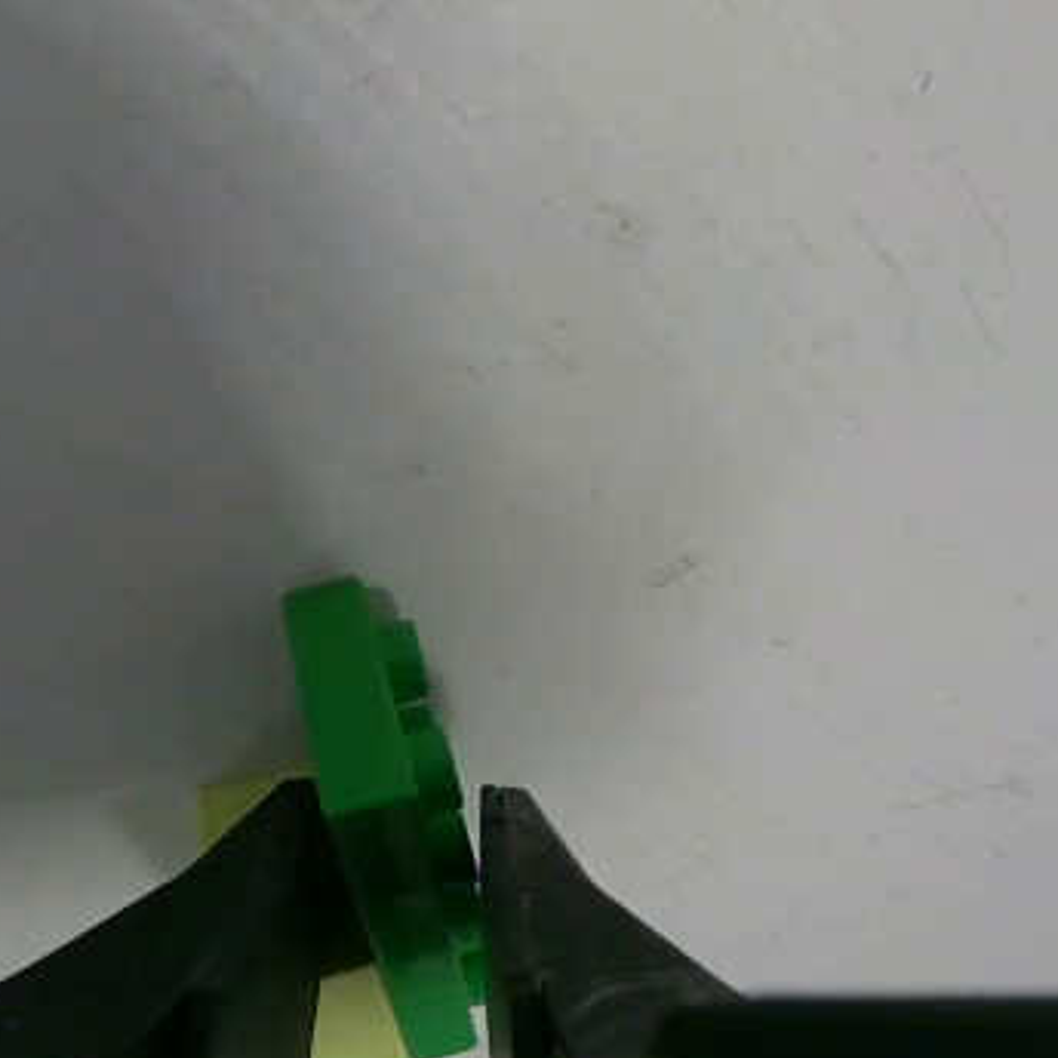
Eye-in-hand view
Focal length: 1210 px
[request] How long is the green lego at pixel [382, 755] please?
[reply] 5.8 cm
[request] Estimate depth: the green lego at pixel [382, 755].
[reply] 12.4 cm
